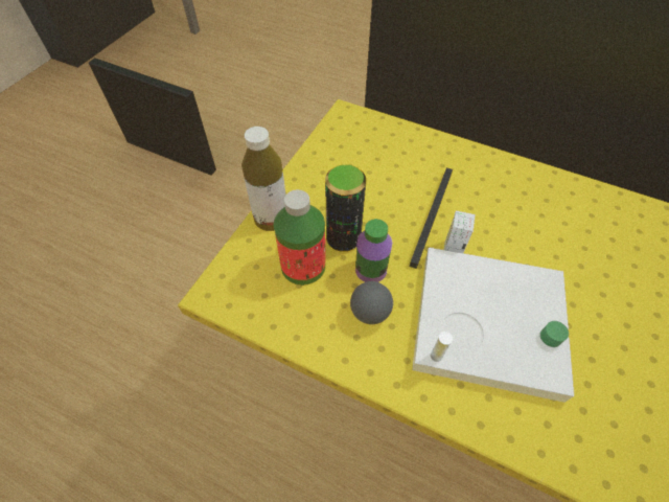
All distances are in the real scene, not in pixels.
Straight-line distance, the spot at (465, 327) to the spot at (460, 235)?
12.6 centimeters
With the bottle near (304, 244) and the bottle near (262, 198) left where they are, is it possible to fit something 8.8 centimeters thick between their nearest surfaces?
no
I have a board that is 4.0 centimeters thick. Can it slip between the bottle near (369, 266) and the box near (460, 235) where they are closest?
yes
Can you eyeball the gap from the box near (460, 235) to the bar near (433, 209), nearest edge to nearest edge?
2.5 centimeters
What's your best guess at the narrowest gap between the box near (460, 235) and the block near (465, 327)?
0.6 centimeters
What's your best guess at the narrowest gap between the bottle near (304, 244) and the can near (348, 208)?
1.7 centimeters
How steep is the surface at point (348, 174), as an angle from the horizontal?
0°
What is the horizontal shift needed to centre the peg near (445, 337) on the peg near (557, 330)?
15.0 centimeters
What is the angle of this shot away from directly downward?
35°
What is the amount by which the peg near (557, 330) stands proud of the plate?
2.0 centimeters
